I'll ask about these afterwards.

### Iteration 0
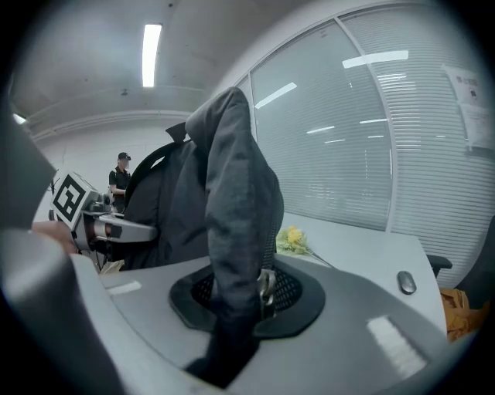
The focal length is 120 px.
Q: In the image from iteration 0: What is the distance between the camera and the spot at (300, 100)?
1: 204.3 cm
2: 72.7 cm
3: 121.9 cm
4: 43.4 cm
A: 2
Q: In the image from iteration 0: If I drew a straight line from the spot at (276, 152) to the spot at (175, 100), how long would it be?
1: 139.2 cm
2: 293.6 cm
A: 2

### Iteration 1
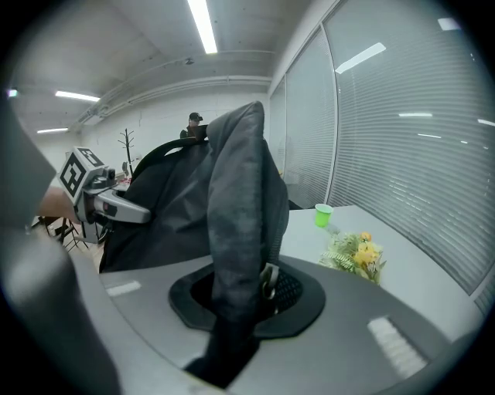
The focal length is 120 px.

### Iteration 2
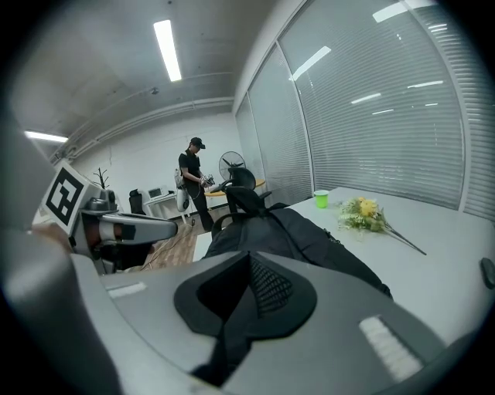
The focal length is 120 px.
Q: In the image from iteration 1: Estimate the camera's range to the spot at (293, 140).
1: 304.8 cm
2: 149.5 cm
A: 2
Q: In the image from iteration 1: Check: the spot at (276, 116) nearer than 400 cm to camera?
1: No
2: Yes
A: 2
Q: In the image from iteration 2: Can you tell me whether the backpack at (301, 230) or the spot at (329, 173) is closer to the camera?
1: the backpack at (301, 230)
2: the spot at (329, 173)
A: 1
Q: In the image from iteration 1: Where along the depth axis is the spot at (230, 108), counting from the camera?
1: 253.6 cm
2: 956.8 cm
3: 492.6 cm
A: 1
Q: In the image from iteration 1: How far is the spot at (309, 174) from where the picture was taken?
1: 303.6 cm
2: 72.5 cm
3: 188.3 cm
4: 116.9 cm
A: 4
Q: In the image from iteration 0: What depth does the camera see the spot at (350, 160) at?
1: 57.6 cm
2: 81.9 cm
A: 1
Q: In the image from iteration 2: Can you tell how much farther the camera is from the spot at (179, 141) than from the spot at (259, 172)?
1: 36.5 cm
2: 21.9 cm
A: 1
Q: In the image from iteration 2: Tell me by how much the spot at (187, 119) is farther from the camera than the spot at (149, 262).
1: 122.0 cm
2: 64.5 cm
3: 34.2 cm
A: 1
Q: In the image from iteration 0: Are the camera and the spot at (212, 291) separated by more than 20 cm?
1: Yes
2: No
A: 2
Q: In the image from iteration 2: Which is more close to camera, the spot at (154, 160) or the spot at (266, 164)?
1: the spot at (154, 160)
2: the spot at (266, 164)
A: 2
